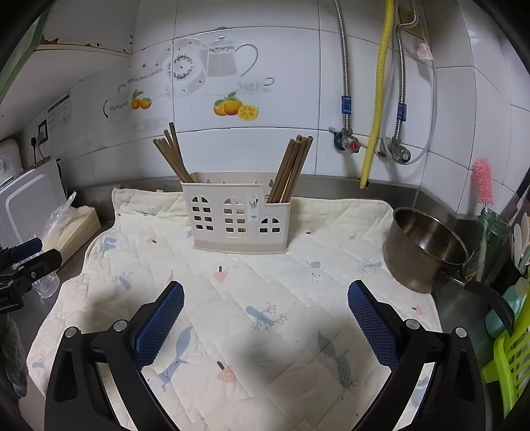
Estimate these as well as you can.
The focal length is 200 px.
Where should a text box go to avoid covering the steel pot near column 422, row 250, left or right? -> left
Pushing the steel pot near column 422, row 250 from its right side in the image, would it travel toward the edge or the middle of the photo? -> the middle
